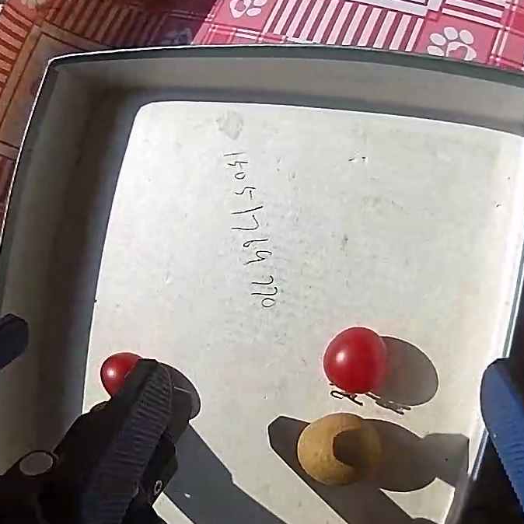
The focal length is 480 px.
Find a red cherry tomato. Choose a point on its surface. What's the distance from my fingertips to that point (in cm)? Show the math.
Where the fingertips would meet: pixel (327, 372), depth ≈ 12.9 cm
Red cherry tomato: pixel (355, 360), depth ≈ 15.1 cm
Forward = object depth - fingertip depth = 15.1 - 12.9 = 2.2 cm
Right of the fingertips ≈ 0.9 cm
Down from the fingertips ≈ 0.2 cm
Distance = √(forward² + right² + down²) = √(2.2² + 0.9² + 0.2²) = 2.4 cm
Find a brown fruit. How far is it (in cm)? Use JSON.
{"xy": [337, 448], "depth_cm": 14.4}
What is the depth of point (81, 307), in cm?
20.5
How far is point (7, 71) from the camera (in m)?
0.20
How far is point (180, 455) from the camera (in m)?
0.18
